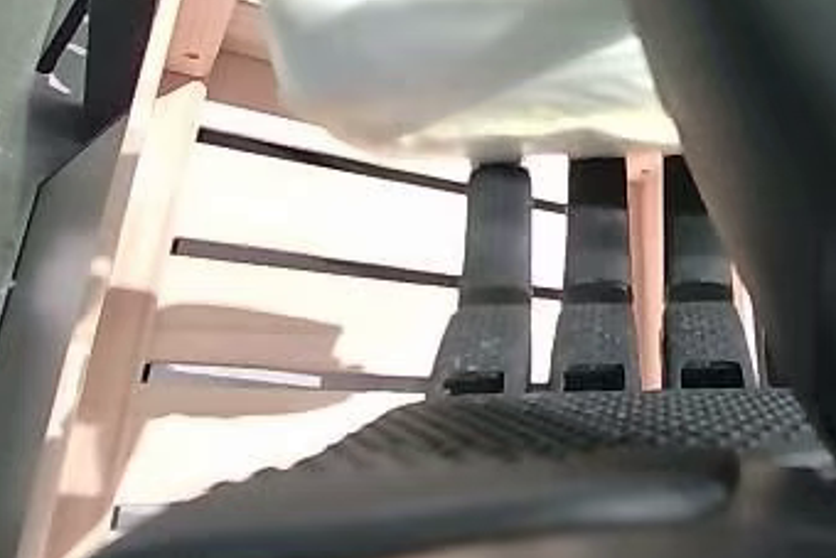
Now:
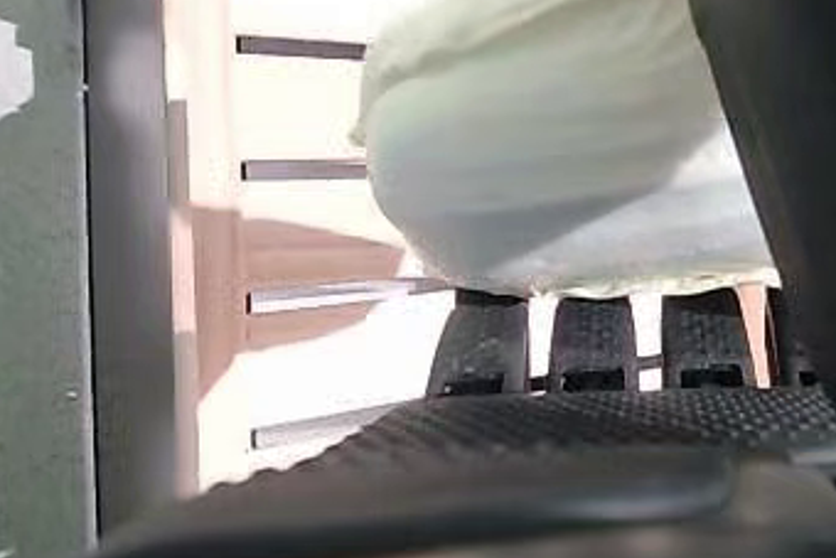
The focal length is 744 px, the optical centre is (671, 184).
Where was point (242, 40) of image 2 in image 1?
[179, 243]
